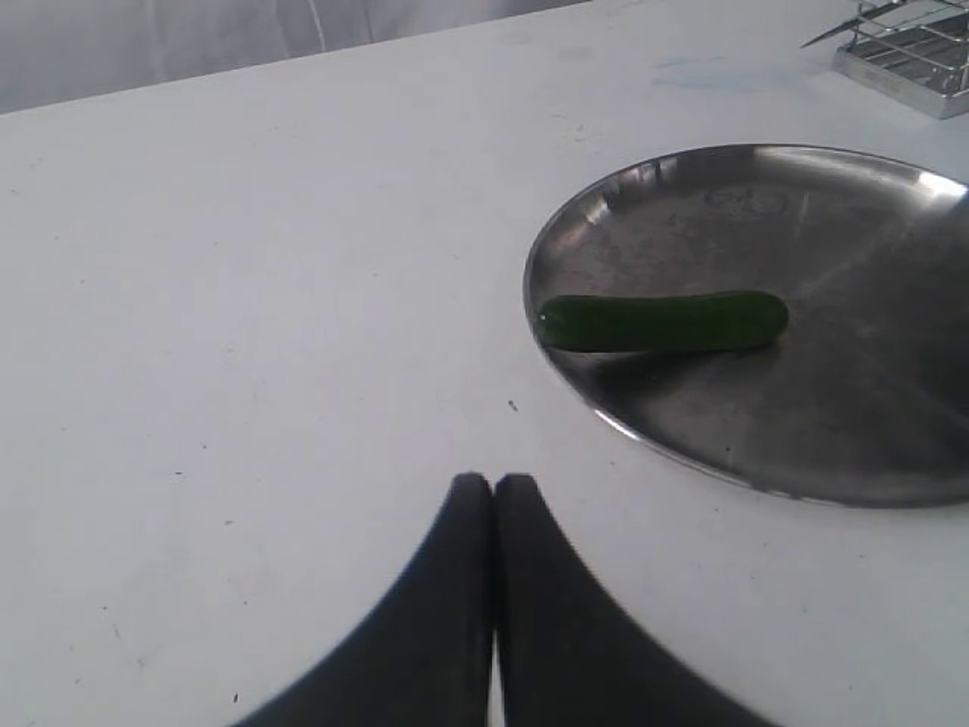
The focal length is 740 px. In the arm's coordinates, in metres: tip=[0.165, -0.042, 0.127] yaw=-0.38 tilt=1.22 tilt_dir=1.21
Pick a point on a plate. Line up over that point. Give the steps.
Plate: pixel (845, 412)
Spot straight below the gripper: below the picture
Offset right in the picture ≈ 0.136 m
Offset up in the picture ≈ 0.134 m
Picture right, in the arm's axes = (cos(yaw), sin(yaw)) = (cos(-0.38), sin(-0.38)) = (0.929, -0.371)
Picture up, in the arm's axes = (-sin(yaw), cos(yaw)) = (0.371, 0.929)
Move = offset right · picture right + offset up · picture up = 0.136 · (0.929, -0.371) + 0.134 · (0.371, 0.929) = (0.176, 0.074) m
Target = tip + move = (0.165, -0.042) + (0.176, 0.074) = (0.341, 0.032) m
Length of the move = √(0.176² + 0.074²) = 0.191 m
Lined up to begin with (within 0.02 m)? 0.191 ≥ 0.02, so no
